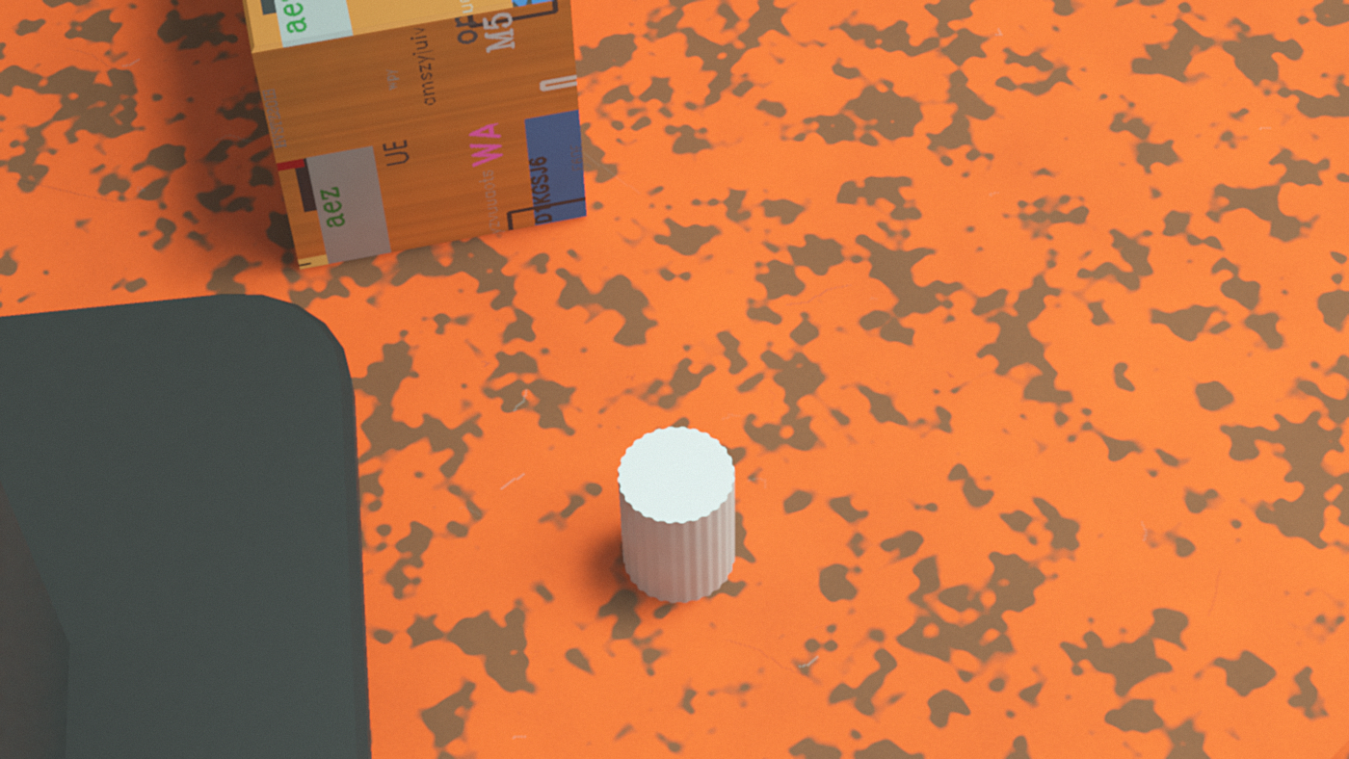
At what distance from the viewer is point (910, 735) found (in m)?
0.460

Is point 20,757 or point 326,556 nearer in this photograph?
point 20,757

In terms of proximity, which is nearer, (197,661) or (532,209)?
(197,661)

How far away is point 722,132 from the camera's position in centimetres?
55.1

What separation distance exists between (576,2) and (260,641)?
0.608ft

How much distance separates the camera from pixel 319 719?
1.487 ft

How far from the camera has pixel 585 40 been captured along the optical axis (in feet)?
1.865

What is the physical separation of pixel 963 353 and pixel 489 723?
5.01 inches

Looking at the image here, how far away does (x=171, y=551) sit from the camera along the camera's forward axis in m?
0.476

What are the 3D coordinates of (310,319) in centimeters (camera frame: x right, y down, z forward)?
(-7.5, -1.2, 50.9)

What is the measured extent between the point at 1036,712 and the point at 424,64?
17.2 cm

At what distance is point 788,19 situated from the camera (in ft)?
1.874

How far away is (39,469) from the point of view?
1.600ft

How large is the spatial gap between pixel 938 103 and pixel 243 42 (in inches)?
6.28

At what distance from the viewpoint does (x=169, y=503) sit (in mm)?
482

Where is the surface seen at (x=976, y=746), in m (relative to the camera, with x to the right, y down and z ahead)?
(0.056, 0.068, 0.458)

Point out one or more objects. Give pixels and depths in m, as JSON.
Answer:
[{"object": "cap", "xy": [677, 513], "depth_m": 0.457}]

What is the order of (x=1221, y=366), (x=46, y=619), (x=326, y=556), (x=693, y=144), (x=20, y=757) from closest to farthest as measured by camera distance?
(x=20, y=757)
(x=46, y=619)
(x=326, y=556)
(x=1221, y=366)
(x=693, y=144)
